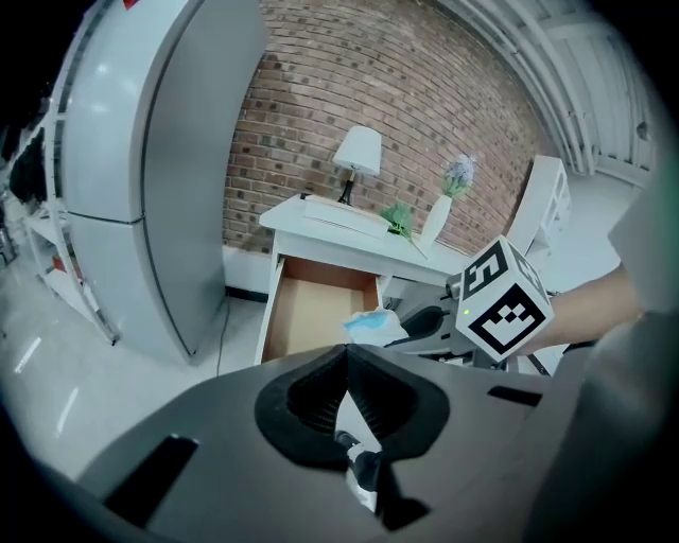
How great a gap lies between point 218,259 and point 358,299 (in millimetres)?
800

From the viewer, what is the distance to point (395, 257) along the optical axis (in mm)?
351

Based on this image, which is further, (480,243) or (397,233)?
(480,243)

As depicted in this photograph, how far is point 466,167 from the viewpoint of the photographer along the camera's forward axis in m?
0.43

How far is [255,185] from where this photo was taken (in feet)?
2.36

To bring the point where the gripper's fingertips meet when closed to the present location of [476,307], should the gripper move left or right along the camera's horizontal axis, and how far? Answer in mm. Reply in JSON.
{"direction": "right", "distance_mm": 99}

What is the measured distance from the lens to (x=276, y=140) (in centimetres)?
62.9

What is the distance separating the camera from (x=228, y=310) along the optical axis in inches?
34.25

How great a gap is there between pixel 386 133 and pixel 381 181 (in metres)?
0.27

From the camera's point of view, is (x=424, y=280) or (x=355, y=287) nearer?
(x=424, y=280)

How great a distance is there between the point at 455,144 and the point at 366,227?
100.8cm

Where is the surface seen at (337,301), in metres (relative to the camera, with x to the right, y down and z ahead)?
(-0.014, 0.106, 0.514)

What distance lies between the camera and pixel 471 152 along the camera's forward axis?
0.76 meters

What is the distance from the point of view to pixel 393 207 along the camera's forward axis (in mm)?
532

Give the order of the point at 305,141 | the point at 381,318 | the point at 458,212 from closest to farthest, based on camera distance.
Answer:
the point at 381,318 → the point at 305,141 → the point at 458,212

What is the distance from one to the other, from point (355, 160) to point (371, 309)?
0.56m

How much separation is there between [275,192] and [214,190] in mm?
299

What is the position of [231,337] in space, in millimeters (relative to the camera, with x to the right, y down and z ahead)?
(-607, 378, 739)

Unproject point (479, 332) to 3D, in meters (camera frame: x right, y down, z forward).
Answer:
(0.106, 0.049, 0.097)

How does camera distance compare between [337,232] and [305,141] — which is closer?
[337,232]

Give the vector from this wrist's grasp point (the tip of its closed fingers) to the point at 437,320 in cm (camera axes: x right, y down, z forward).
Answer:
(11.6, 1.4, 7.5)

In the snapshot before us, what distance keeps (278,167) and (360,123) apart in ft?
1.55

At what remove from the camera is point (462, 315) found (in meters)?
0.11

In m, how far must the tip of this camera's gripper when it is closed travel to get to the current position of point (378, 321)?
0.11

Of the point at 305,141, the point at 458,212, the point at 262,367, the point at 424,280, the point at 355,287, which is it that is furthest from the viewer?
the point at 458,212

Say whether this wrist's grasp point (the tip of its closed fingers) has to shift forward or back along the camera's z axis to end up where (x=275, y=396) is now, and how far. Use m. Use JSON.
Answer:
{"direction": "back", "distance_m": 0.062}

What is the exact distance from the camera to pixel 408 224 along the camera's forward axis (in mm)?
549
